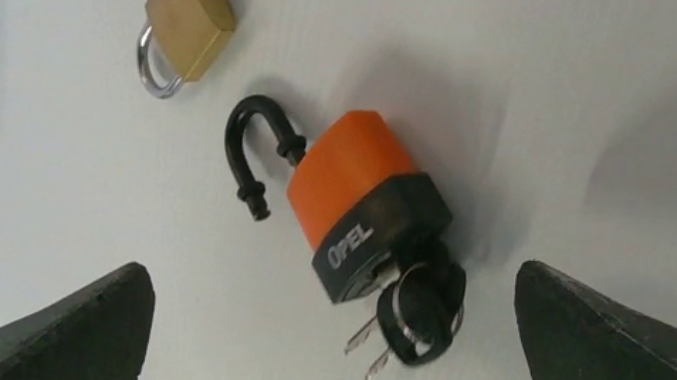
### If you removed whichever of the key @ (419, 302) or the brass padlock @ (190, 13) is further left in the image, which would remain?
Options: the brass padlock | the key
the key

### If the brass padlock @ (190, 13) slid into the orange padlock @ (362, 200), which way would the orange padlock @ (362, 200) get knocked from the camera's view, right or left?
Options: right | left
right

### Trimming the image from the top edge downward, which of the key @ (419, 302) or the brass padlock @ (190, 13) stays visible longer?
Options: the brass padlock | the key
the key

